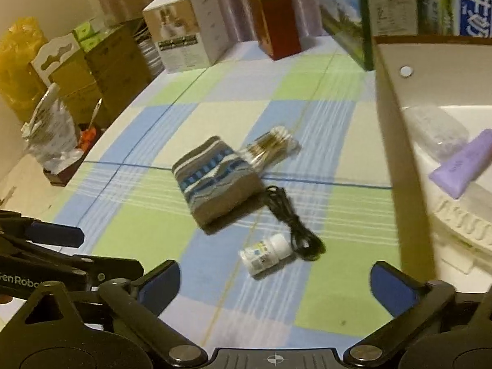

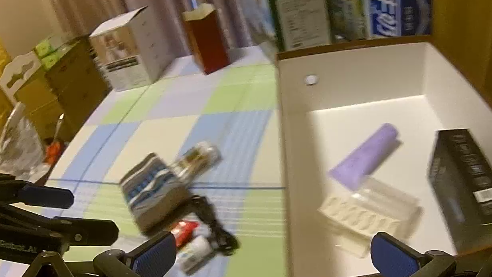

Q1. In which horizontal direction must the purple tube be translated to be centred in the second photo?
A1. left

